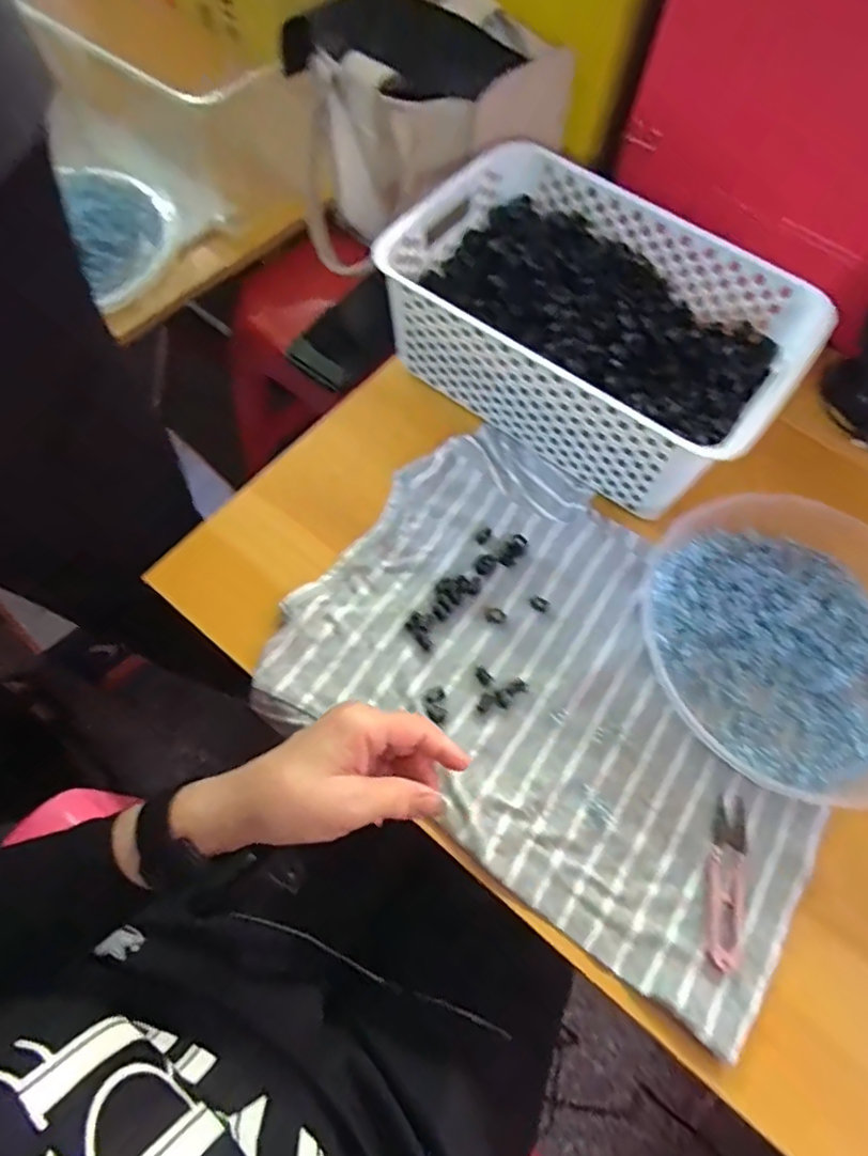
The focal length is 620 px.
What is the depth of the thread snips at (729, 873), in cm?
39.8
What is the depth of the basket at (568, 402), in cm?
51.9
